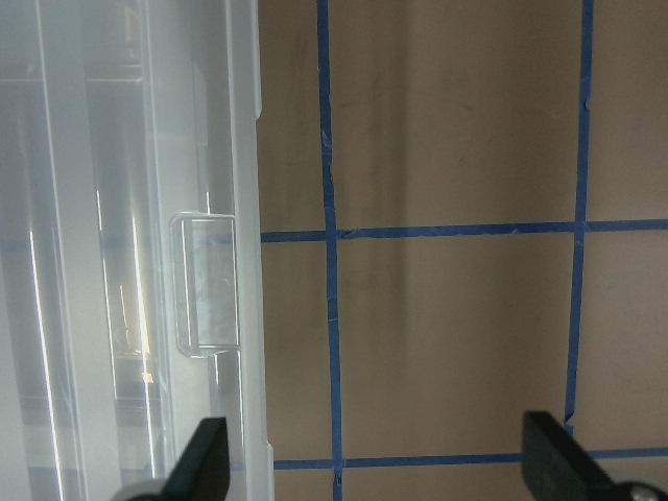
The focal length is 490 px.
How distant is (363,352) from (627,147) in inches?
12.43

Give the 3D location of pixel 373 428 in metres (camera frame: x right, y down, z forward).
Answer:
(0.038, 0.182, 0.498)

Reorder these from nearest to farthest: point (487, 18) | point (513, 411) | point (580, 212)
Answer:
1. point (487, 18)
2. point (580, 212)
3. point (513, 411)

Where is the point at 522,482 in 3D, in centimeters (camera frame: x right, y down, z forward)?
(19.6, 24.4, 50.9)

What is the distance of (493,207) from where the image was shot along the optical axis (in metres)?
0.46

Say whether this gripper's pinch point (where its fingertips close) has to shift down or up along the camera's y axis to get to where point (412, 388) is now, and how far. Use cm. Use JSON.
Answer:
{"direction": "down", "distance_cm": 8.2}

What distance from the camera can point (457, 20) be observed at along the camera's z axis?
0.43 metres

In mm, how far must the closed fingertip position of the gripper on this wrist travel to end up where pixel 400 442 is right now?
372

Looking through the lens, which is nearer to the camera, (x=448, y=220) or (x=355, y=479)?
(x=448, y=220)

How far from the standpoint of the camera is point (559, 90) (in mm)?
442

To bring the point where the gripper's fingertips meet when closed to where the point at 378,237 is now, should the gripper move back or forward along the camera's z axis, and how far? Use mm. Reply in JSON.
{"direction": "forward", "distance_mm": 305}

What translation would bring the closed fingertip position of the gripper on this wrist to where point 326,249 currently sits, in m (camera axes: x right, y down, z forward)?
(-0.021, -0.058, 0.307)

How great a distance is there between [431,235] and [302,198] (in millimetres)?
128

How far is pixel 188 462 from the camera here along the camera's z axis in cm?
11.8

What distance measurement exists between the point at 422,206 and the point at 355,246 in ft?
0.24

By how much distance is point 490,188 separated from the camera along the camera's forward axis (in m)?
0.46

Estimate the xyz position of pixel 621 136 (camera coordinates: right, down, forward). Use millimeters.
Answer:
(265, -106, 449)

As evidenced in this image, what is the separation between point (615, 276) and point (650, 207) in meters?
0.07

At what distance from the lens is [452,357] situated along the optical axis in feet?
1.59

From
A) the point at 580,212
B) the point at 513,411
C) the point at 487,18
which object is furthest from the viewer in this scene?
the point at 513,411

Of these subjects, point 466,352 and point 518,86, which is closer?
point 518,86

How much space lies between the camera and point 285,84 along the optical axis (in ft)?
1.45

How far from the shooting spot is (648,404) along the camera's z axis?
19.43 inches

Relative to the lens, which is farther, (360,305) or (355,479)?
(355,479)

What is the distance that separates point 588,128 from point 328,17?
0.26 metres

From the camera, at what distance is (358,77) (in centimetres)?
44.0

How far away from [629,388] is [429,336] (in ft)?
0.70
